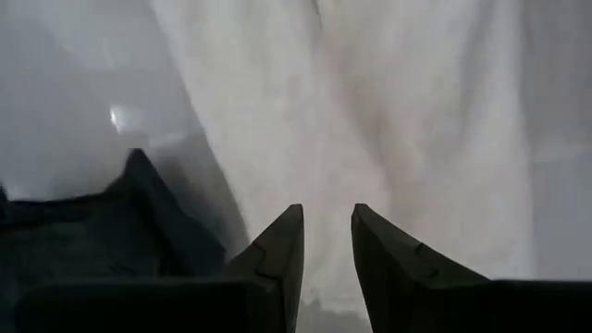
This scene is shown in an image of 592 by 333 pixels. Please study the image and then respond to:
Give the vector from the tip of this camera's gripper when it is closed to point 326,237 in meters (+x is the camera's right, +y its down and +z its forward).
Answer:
(0.015, 0.043, 0.154)

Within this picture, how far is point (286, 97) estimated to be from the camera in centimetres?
23.9

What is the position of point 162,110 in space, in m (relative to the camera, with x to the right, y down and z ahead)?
(-0.125, -0.053, 0.274)

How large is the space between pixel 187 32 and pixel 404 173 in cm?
21.0

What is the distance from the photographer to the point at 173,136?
0.279 meters

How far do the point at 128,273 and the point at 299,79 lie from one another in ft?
0.648

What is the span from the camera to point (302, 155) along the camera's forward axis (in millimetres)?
249

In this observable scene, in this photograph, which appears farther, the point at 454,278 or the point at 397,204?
the point at 397,204

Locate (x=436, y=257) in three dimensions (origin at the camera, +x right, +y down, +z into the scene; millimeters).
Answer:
(31, 20, 67)

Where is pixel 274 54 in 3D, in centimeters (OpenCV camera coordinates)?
(-1.8, -8.8, 23.2)

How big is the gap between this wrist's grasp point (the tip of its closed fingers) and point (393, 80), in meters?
0.146

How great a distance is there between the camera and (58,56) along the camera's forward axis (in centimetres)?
28.9

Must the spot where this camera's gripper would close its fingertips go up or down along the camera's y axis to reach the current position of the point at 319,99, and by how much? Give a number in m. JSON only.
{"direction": "up", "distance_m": 0.072}

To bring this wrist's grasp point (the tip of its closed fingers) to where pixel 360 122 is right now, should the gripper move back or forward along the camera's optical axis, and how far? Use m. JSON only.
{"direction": "forward", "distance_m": 0.120}

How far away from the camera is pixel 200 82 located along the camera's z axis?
0.255 m

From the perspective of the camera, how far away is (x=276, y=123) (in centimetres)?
24.7

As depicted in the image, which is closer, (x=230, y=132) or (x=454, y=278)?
(x=454, y=278)

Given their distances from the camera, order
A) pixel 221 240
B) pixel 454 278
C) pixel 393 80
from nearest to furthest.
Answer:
pixel 454 278 < pixel 393 80 < pixel 221 240

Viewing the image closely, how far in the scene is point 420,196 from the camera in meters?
0.233

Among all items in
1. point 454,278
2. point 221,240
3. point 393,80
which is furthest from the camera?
point 221,240

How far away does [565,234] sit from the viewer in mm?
210

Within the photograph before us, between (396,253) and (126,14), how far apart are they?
0.297 metres

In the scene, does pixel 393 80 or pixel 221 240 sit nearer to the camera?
pixel 393 80

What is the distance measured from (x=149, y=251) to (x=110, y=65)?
0.176 metres

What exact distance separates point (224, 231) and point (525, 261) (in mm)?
255

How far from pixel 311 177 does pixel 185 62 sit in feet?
0.477

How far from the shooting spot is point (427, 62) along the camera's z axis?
206 mm
